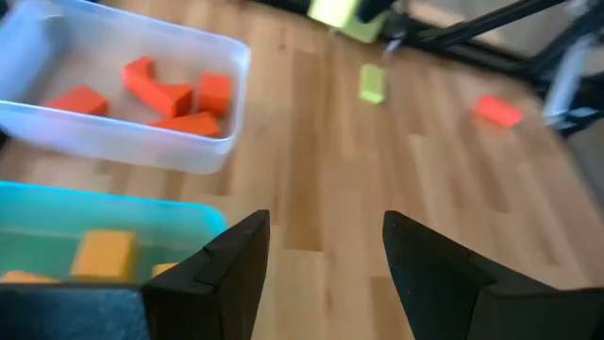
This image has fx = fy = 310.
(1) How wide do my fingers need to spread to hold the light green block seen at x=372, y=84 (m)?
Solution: 0.038
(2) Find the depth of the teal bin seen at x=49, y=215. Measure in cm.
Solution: 21.2
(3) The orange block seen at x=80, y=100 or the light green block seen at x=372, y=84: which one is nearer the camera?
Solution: orange block
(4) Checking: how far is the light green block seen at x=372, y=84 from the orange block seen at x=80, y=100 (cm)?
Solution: 33.8
